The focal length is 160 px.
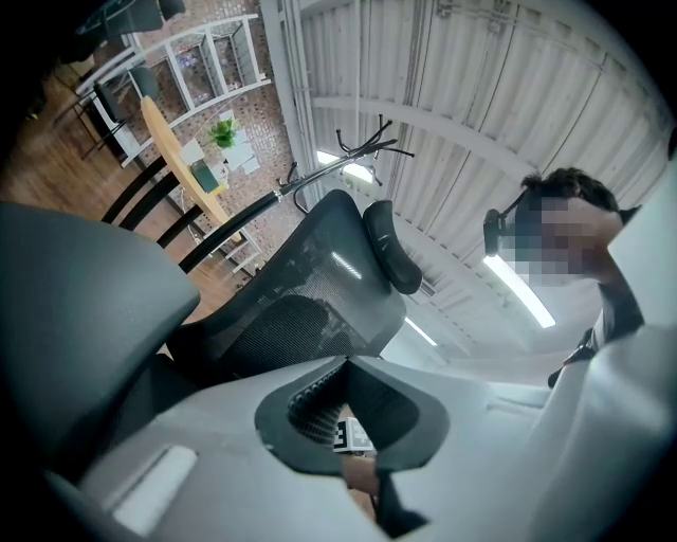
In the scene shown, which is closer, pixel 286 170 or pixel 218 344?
pixel 218 344

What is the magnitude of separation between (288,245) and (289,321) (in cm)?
14.7

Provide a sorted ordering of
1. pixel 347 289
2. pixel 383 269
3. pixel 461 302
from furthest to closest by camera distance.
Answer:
pixel 461 302, pixel 383 269, pixel 347 289

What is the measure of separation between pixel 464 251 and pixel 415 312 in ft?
6.730

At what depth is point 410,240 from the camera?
251.6cm

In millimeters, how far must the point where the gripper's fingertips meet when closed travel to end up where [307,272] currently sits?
238

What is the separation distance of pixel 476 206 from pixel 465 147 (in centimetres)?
76.8

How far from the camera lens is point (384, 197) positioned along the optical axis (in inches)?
100.54

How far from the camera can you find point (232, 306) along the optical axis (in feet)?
0.739

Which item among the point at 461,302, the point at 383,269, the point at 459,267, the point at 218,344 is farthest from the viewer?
the point at 461,302

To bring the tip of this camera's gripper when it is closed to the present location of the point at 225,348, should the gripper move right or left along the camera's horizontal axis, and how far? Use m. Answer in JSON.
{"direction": "left", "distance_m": 0.201}

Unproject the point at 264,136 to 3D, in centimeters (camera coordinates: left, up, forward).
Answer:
(131.0, 232.0, 204.7)

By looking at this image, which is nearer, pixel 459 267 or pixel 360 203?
pixel 459 267

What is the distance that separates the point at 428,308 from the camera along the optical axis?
340.5cm

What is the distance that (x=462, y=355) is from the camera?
305.3cm

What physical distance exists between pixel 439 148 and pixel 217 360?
7.751 feet

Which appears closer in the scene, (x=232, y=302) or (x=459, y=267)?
(x=232, y=302)

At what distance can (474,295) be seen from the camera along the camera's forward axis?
6.775 ft

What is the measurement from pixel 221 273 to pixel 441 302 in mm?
4235

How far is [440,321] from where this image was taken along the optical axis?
10.678ft

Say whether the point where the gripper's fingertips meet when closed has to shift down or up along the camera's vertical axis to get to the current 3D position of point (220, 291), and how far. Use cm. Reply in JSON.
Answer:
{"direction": "down", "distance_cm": 19.8}

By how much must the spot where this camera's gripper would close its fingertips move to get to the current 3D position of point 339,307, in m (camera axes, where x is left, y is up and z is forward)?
(0.017, -0.032, 0.283)

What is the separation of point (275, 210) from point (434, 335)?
4.735 meters

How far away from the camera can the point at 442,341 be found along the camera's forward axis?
343.7 centimetres

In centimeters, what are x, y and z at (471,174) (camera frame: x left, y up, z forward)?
(-141.8, 109.8, 131.4)

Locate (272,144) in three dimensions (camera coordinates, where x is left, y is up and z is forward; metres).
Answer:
(1.239, 2.274, 2.234)

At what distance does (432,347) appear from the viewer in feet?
12.059
